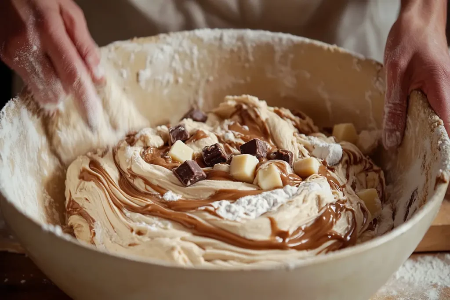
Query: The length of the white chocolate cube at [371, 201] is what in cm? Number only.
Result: 2.5
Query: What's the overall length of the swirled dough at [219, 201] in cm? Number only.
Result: 25.9
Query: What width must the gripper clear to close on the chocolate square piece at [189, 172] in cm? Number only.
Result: 2.8
